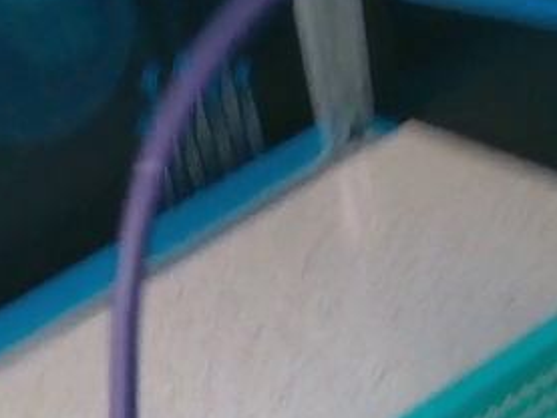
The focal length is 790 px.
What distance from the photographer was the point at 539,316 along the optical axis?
569 mm

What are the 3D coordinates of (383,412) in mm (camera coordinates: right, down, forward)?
(67, 133, 521)

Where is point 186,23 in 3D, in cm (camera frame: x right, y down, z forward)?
(-8.4, -16.5, 71.3)

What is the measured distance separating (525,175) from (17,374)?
1.490 ft

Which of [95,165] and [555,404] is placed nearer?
[555,404]

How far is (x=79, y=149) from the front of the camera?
0.689m

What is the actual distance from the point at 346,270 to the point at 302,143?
0.736ft

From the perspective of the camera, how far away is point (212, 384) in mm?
564

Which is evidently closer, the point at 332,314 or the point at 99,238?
the point at 332,314

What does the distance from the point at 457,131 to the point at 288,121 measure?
168 mm

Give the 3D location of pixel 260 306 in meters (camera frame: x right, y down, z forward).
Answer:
(-0.015, 0.077, 0.627)

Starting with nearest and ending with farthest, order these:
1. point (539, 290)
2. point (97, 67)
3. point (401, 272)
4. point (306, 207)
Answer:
1. point (539, 290)
2. point (401, 272)
3. point (97, 67)
4. point (306, 207)

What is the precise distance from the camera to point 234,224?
0.739 metres

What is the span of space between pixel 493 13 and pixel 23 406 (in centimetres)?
48.0

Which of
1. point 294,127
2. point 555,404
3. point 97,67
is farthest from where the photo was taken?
point 294,127

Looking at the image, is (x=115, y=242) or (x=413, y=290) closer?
(x=413, y=290)

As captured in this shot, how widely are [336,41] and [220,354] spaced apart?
0.358 metres

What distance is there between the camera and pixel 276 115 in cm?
81.9

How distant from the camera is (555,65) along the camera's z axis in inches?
25.30

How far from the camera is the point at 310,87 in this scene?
832mm

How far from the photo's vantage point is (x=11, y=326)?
0.670 m

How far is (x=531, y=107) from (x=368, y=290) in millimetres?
205

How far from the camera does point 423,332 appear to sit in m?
0.573
